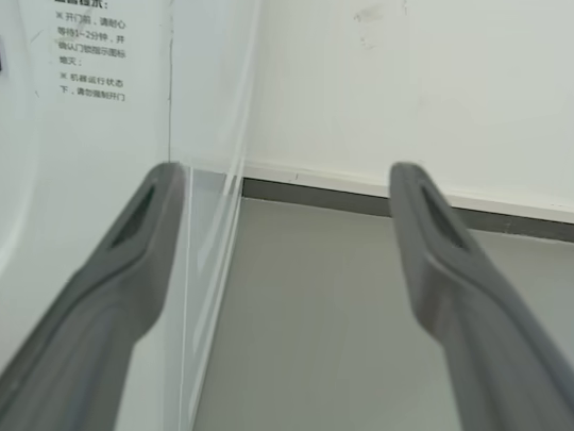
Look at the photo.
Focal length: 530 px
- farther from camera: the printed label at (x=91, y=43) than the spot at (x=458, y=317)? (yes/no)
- Yes
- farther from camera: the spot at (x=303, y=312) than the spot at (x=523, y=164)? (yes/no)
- No
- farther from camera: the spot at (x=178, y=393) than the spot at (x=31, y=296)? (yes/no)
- Yes
